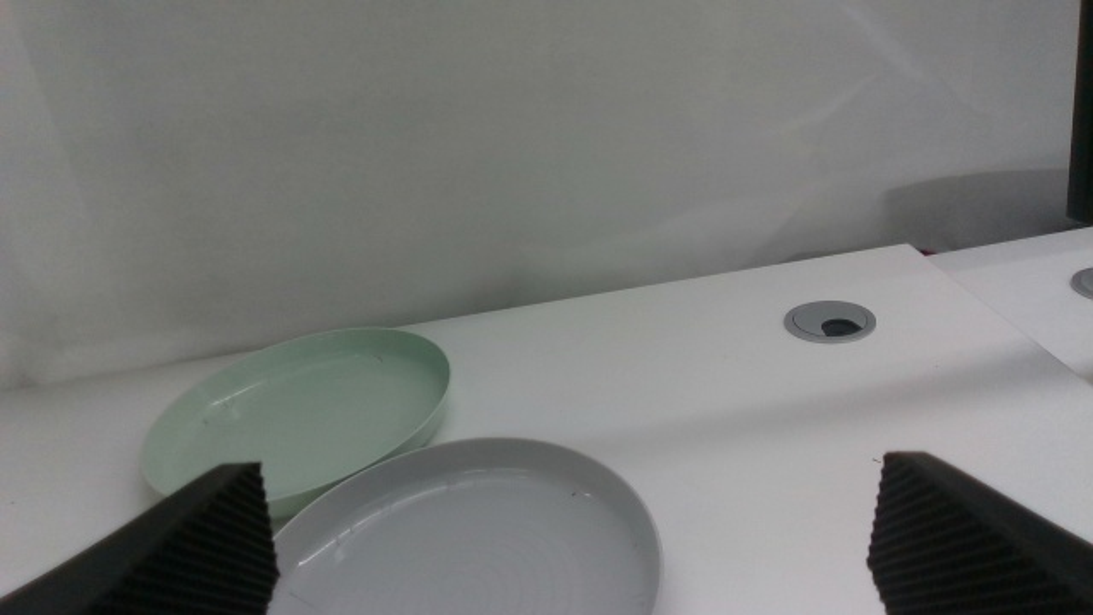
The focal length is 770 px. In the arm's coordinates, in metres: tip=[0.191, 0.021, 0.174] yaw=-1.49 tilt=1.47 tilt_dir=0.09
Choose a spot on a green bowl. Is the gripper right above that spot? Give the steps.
Green bowl: pixel (299, 419)
Spot straight below the gripper: below the picture
Offset right in the picture: about -0.188 m
Offset up in the picture: about 0.329 m
Picture right, in the arm's axes = (cos(yaw), sin(yaw)) = (cos(-1.49), sin(-1.49)) = (0.081, -0.997)
Picture up, in the arm's axes = (-sin(yaw), cos(yaw)) = (0.997, 0.081)
Move = offset right * picture right + offset up * picture up = -0.188 * (0.081, -0.997) + 0.329 * (0.997, 0.081) = (0.313, 0.214) m
New position = tip + move = (0.191, 0.021) + (0.313, 0.214) = (0.504, 0.235) m
Length of the move = sqrt(0.313^2 + 0.214^2) = 0.379 m
Lined up (within 0.02 m)? 0.379 >= 0.02, so no
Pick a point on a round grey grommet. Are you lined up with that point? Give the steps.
Round grey grommet: pixel (835, 322)
Spot straight below the gripper: below the picture
Offset right in the picture: about 0.172 m
Offset up in the picture: about 0.372 m
Picture right, in the arm's axes = (cos(yaw), sin(yaw)) = (cos(-1.49), sin(-1.49)) = (0.081, -0.997)
Picture up, in the arm's axes = (-sin(yaw), cos(yaw)) = (0.997, 0.081)
Move = offset right * picture right + offset up * picture up = 0.172 * (0.081, -0.997) + 0.372 * (0.997, 0.081) = (0.385, -0.141) m
New position = tip + move = (0.191, 0.021) + (0.385, -0.141) = (0.576, -0.120) m
Length of the move = sqrt(0.385^2 + (-0.141)^2) = 0.410 m
Lined up (within 0.02 m)? 0.410 >= 0.02, so no
